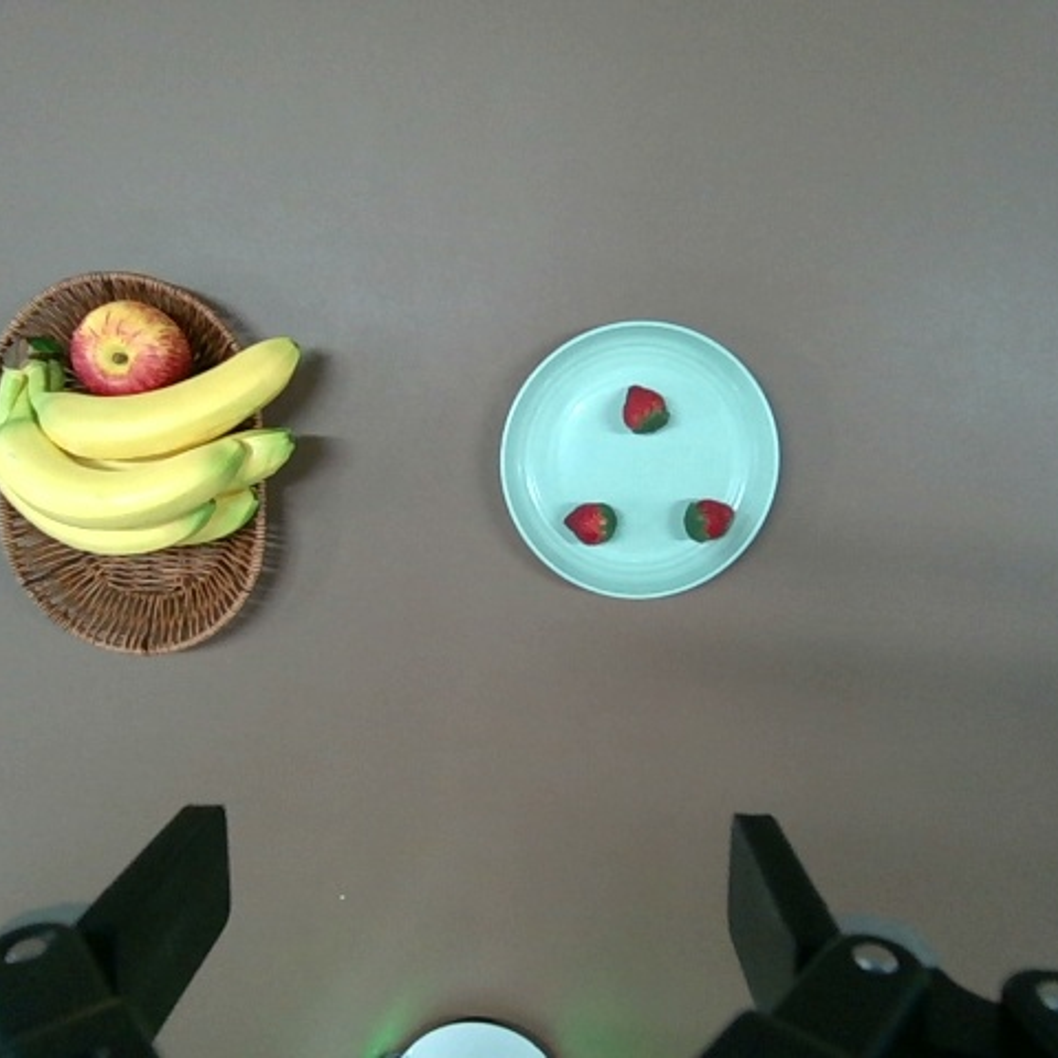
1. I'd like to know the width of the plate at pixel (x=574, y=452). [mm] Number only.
198
